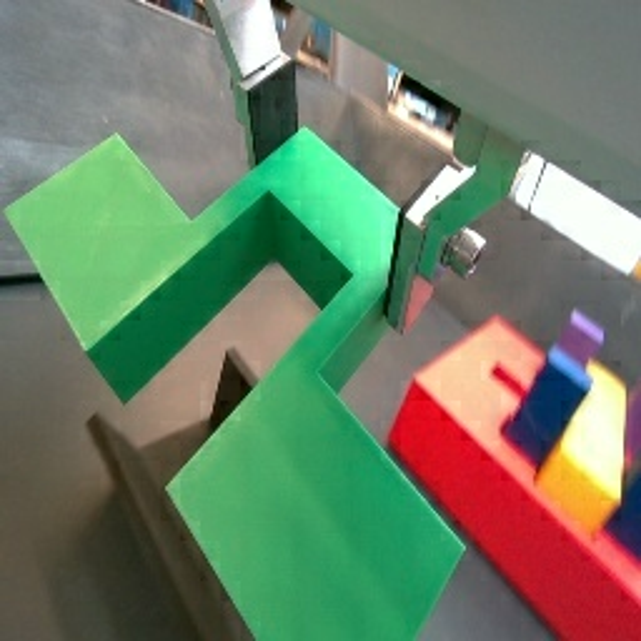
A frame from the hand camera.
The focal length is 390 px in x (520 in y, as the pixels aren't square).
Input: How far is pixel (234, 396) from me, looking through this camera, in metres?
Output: Roughly 0.241 m
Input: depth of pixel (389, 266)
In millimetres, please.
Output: Roughly 131 mm
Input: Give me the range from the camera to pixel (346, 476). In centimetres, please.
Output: Roughly 10.2 cm
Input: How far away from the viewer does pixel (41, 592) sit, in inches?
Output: Roughly 6.6 in
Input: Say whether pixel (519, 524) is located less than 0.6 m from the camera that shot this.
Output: Yes
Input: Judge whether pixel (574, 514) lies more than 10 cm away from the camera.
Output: Yes
